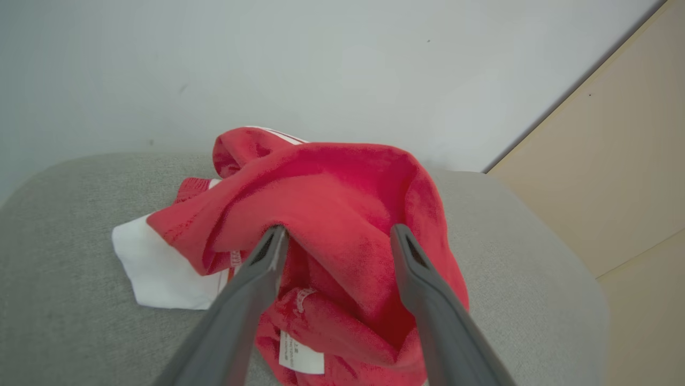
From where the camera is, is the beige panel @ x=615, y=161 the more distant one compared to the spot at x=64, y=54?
yep
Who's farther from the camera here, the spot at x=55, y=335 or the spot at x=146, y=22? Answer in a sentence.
The spot at x=146, y=22 is more distant.
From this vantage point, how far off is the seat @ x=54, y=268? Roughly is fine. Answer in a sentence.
Its depth is about 0.16 meters.
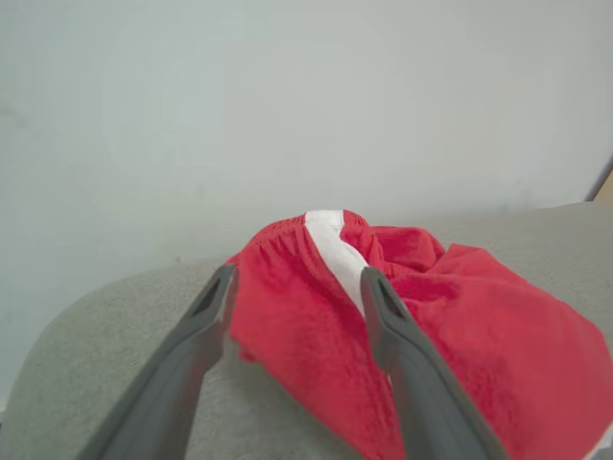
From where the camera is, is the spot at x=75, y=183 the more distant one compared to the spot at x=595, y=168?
nope
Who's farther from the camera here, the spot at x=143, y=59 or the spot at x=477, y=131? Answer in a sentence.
The spot at x=477, y=131 is more distant.
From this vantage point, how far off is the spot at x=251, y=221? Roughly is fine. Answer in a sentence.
Its depth is about 0.41 meters.
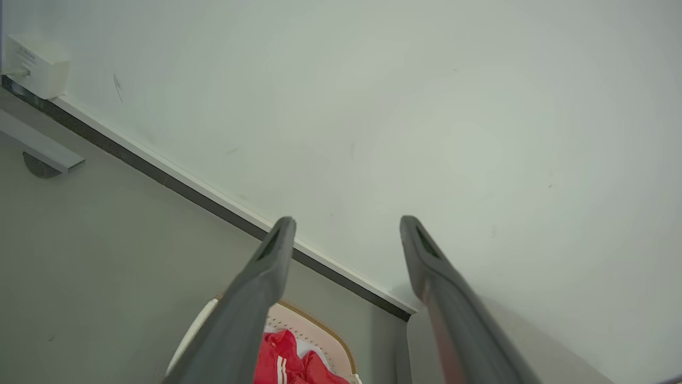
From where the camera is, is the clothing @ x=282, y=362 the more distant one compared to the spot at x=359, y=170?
nope
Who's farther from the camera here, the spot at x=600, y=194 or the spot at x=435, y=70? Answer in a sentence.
The spot at x=600, y=194 is more distant.
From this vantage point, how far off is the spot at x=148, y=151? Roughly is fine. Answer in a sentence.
Its depth is about 0.60 meters.
